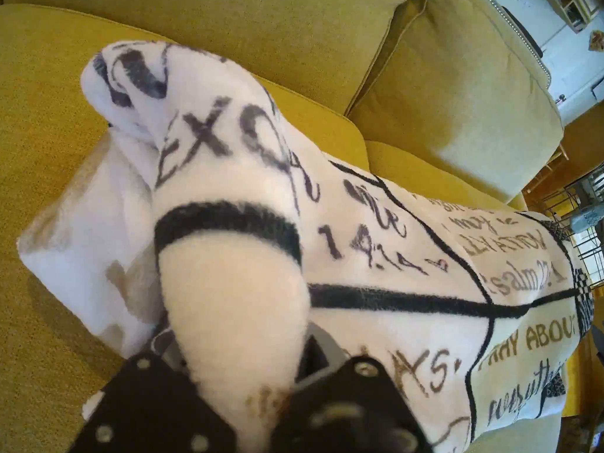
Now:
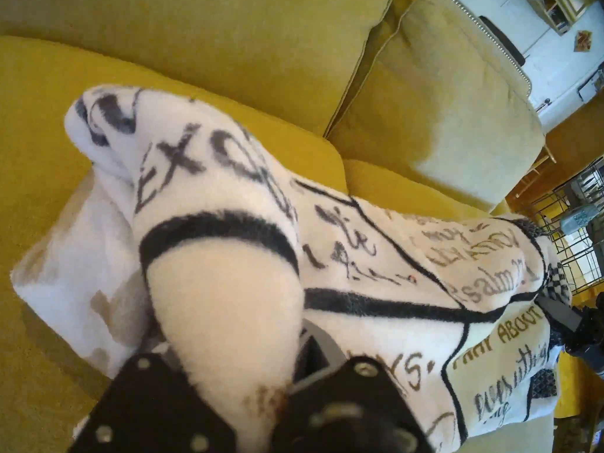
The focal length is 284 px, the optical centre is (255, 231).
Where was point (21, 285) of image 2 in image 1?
[29, 253]
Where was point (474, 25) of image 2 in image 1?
[496, 13]
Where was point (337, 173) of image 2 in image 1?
[360, 154]
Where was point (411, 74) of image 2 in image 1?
[436, 56]
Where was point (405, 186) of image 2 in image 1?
[427, 171]
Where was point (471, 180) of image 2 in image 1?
[490, 169]
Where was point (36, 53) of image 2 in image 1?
[49, 19]
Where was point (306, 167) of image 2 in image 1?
[330, 144]
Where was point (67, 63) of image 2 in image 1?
[81, 29]
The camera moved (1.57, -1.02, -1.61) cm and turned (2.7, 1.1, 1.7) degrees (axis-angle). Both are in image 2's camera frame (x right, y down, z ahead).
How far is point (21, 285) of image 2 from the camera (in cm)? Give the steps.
Match in image 1: (29, 253)
Lens distortion: too large to triangulate
Depth by eye ≈ 13.2 cm
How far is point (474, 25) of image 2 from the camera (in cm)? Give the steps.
Match in image 1: (496, 13)
Lens distortion: too large to triangulate
Depth by eye ≈ 58.1 cm
